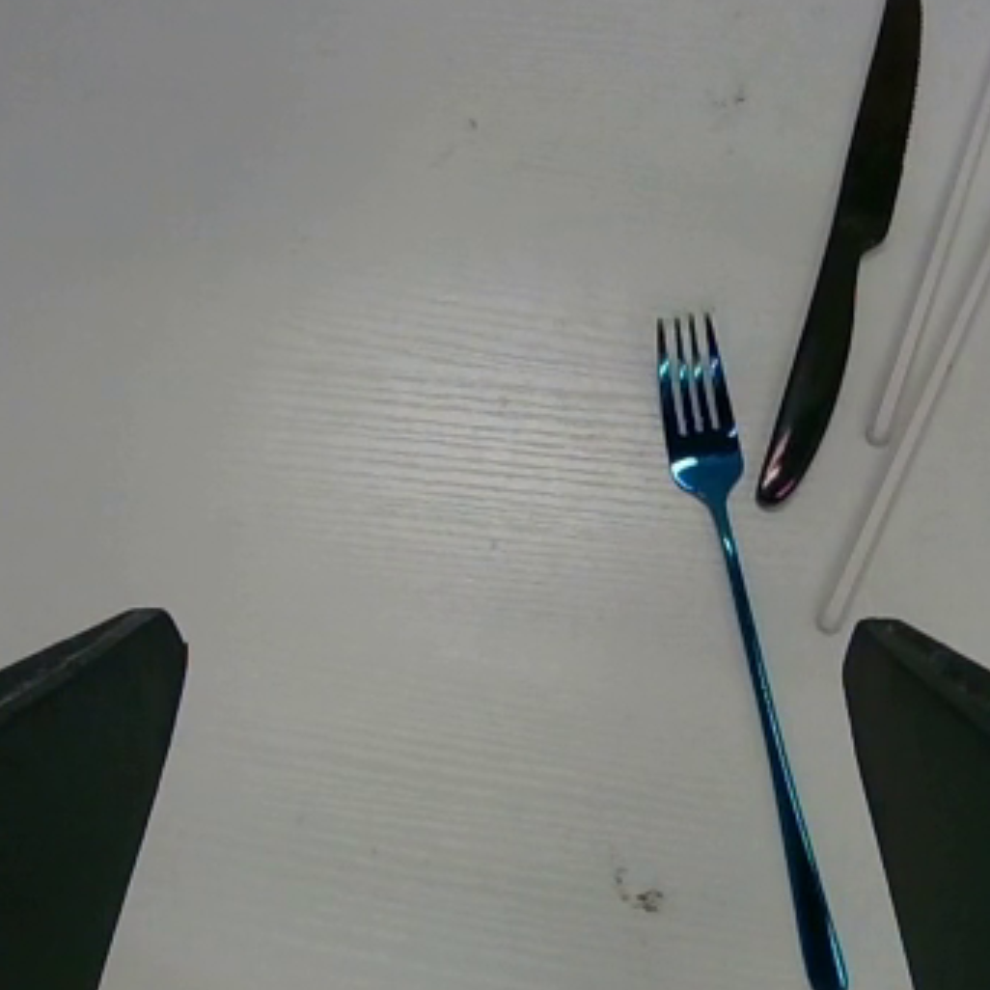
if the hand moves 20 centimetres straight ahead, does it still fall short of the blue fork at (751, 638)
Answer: No.
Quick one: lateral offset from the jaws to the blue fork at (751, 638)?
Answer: Right: 6.7 centimetres.
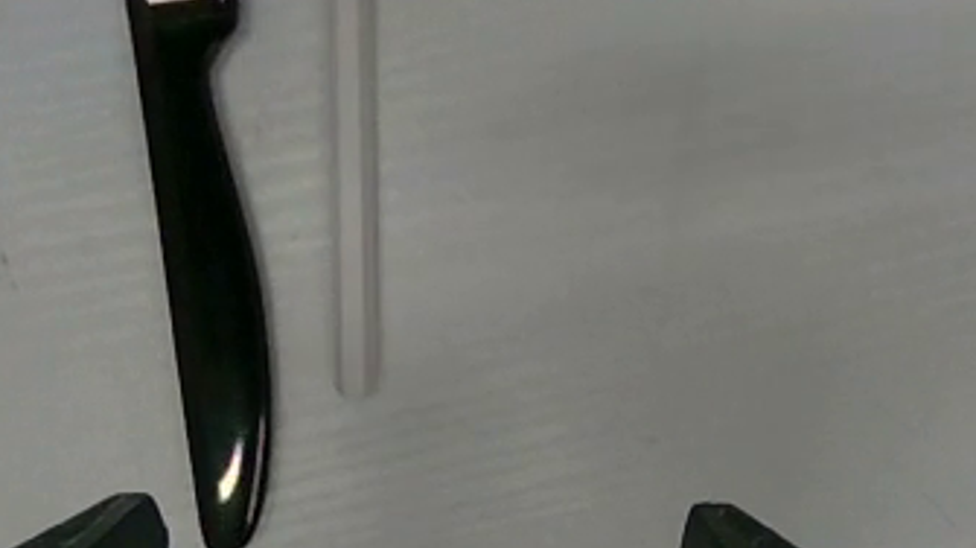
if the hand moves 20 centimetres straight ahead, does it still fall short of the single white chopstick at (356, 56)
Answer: No.
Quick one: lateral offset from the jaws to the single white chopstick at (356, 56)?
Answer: Left: 1.3 centimetres.
